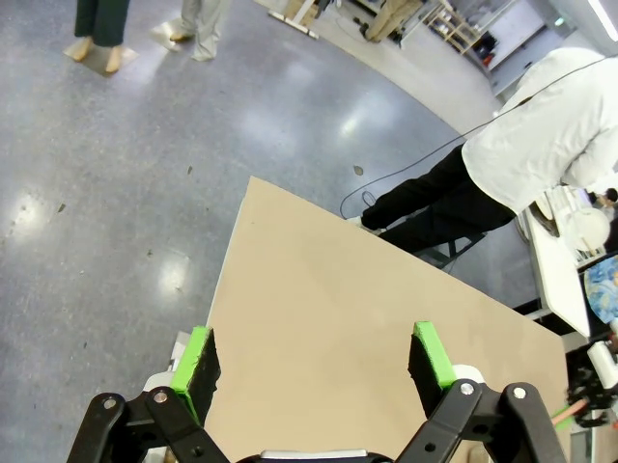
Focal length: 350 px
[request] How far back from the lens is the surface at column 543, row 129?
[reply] The depth is 81.1 cm.
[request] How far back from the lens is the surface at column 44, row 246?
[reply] The depth is 99.9 cm.
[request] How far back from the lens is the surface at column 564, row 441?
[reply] The depth is 72.9 cm.
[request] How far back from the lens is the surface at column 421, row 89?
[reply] The depth is 342.6 cm.
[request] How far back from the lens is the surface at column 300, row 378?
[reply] The depth is 43.4 cm.
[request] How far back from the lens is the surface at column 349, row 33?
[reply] The depth is 318.5 cm.
